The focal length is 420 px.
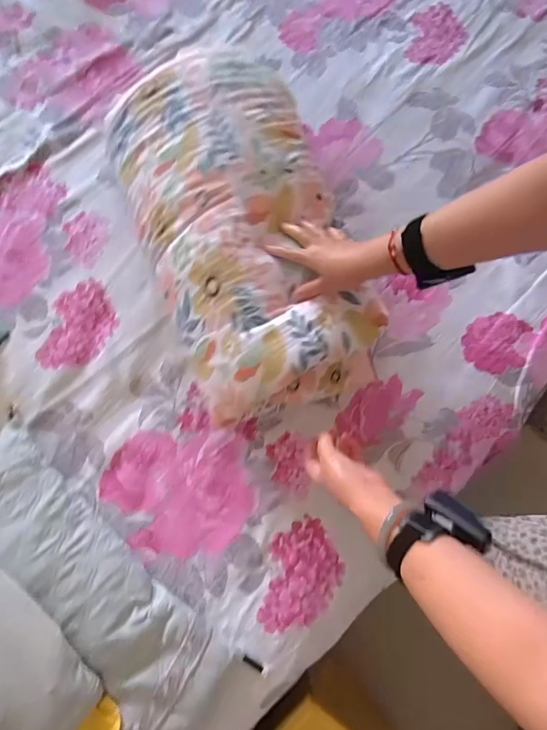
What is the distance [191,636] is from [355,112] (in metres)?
0.987

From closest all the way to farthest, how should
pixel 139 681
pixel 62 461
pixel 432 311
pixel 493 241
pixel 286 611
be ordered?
pixel 493 241 → pixel 139 681 → pixel 286 611 → pixel 62 461 → pixel 432 311

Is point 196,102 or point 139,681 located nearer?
point 139,681

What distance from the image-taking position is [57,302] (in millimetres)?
752

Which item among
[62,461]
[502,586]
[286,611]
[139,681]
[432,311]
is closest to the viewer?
[502,586]

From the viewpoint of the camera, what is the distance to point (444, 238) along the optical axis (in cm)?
44.9

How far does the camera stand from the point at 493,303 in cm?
80.1

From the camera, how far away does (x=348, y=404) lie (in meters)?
0.714

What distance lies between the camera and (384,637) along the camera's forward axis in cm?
102.9

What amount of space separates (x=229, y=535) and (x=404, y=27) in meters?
1.141

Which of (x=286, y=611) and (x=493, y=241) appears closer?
(x=493, y=241)

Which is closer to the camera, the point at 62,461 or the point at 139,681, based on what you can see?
the point at 139,681

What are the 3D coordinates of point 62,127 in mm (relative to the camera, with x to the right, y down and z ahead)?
(-419, -471, 834)

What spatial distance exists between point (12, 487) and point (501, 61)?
1.267 m

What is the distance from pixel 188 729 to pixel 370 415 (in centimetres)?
50.8

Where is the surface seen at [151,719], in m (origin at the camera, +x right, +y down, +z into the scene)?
(-0.153, 0.445, 0.529)

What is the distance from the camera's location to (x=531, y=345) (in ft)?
2.469

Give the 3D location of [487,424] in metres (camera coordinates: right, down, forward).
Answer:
(0.369, 0.102, 0.723)

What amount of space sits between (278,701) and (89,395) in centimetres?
55.5

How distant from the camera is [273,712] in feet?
2.028

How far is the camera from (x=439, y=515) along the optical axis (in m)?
0.442

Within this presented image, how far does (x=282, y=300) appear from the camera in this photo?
1.966ft

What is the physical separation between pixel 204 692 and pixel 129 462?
338 mm
